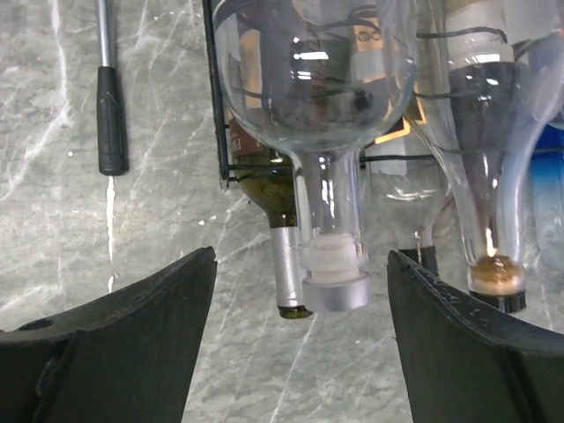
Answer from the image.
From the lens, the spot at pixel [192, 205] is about 32.3 centimeters away.
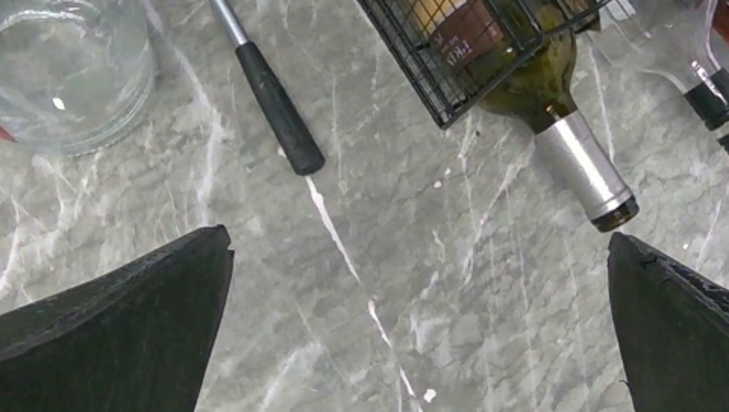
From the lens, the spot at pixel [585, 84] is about 42.8 centimeters away.
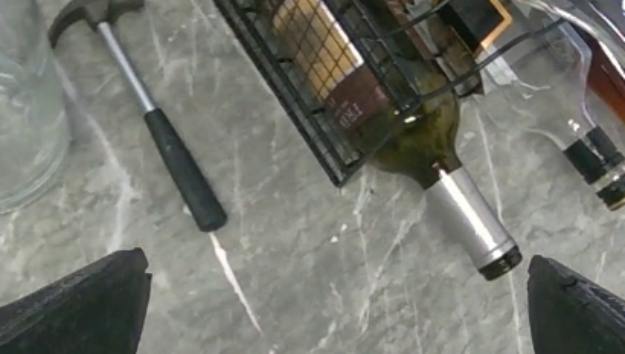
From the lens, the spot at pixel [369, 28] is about 38.5 centimeters away.
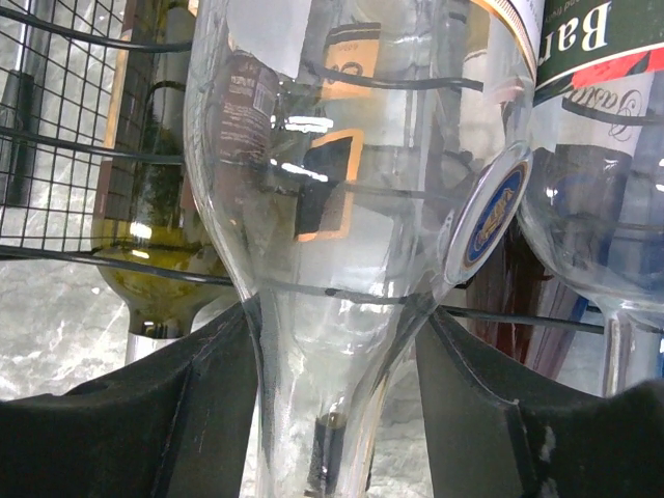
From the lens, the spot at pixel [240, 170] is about 10.4 centimeters away.
